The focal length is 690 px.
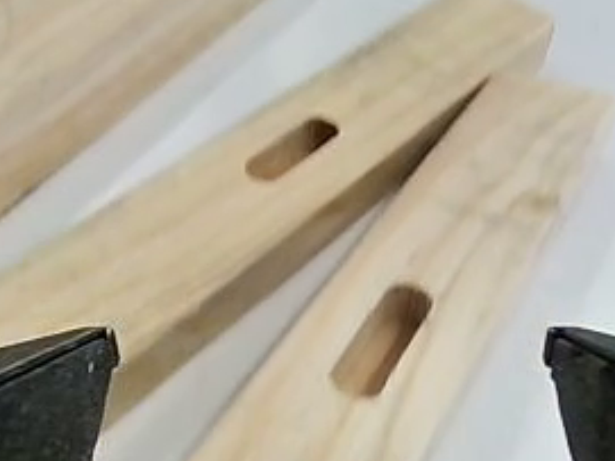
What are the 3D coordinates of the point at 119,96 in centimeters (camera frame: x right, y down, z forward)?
(-5.2, -3.6, 19.8)

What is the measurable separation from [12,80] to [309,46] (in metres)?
0.100

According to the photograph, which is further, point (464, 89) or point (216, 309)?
point (464, 89)

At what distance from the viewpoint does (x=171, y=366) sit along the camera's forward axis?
14.7cm

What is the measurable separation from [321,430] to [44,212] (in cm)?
10.1

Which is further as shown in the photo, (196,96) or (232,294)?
(196,96)

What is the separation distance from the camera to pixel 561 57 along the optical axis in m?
0.243

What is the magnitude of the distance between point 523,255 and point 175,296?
0.249 ft

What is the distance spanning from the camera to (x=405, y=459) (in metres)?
0.119

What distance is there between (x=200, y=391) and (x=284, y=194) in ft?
0.162

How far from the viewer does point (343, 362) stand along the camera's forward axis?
134 mm

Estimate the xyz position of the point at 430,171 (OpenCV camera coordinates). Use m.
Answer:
(0.030, -0.014, 0.170)

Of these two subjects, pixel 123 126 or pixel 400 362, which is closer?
pixel 400 362

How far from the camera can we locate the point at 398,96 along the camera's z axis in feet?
0.630

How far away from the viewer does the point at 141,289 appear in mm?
141

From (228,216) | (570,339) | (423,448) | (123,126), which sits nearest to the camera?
(570,339)

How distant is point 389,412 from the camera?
12.5 cm

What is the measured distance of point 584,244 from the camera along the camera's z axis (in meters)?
0.183

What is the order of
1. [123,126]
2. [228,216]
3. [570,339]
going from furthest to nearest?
[123,126]
[228,216]
[570,339]

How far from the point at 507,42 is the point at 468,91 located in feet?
0.098

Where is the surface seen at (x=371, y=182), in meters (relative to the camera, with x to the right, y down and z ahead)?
(0.016, -0.012, 0.176)

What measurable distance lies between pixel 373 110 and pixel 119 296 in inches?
3.38

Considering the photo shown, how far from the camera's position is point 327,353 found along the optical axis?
0.435ft
